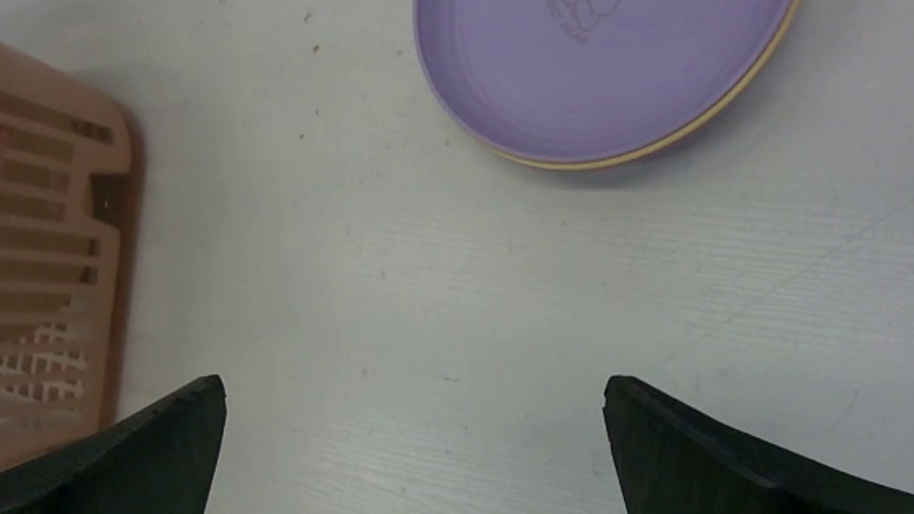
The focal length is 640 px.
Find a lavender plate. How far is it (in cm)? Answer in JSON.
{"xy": [590, 29], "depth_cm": 35.5}
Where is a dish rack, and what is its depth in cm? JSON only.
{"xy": [7, 321], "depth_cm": 42.4}
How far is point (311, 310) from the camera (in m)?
0.437
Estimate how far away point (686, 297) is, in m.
0.329
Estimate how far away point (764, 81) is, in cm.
31.8
